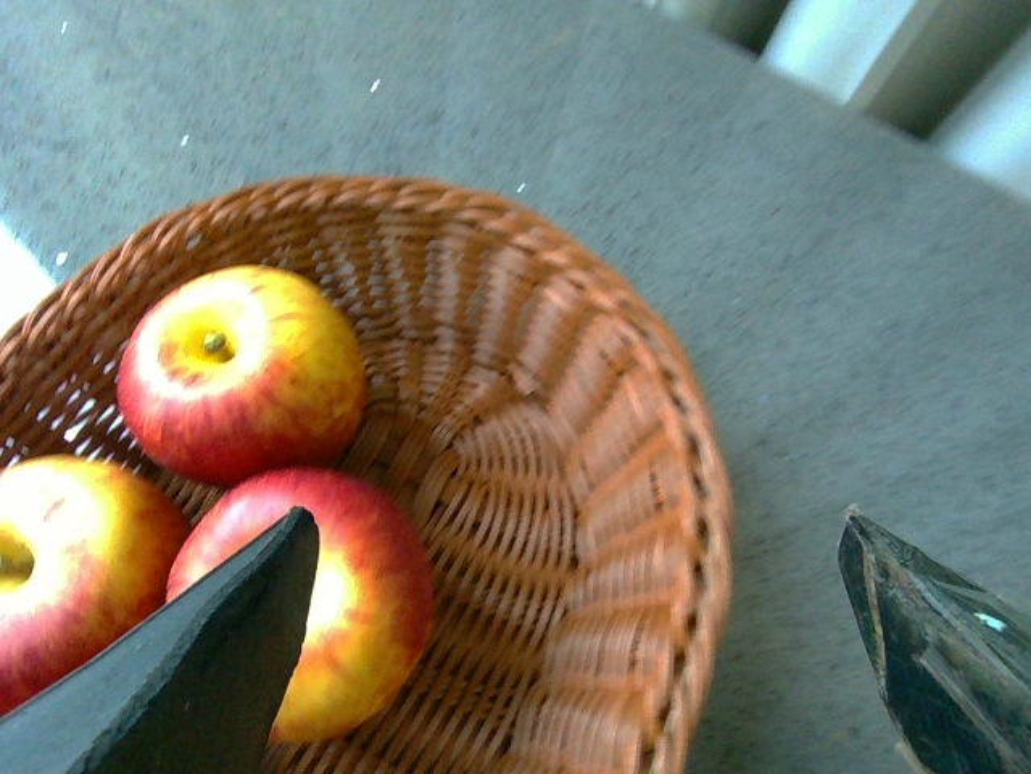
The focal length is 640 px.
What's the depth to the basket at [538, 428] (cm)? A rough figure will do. Roughly 26cm from the viewpoint.
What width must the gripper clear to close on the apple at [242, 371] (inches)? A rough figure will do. I'd estimate 3in.
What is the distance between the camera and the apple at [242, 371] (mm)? The apple at [242, 371] sits about 204mm away.
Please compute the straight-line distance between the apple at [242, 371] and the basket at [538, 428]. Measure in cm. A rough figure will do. About 12cm apart.
